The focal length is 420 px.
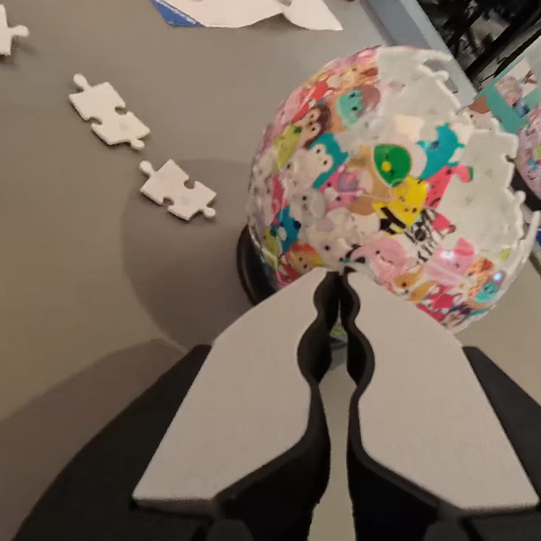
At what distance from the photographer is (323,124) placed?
0.466ft

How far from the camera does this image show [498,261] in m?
0.138

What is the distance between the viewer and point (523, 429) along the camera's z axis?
66 mm

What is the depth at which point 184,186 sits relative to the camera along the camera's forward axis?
22.8 cm

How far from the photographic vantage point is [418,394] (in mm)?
76

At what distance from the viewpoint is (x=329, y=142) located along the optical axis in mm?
139

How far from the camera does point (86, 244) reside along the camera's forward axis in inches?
7.53

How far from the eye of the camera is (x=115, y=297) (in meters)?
0.185

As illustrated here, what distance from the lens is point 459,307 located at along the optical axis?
0.142m
